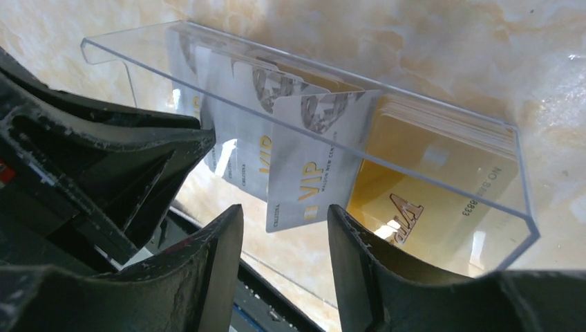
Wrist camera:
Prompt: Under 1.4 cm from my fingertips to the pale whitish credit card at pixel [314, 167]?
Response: no

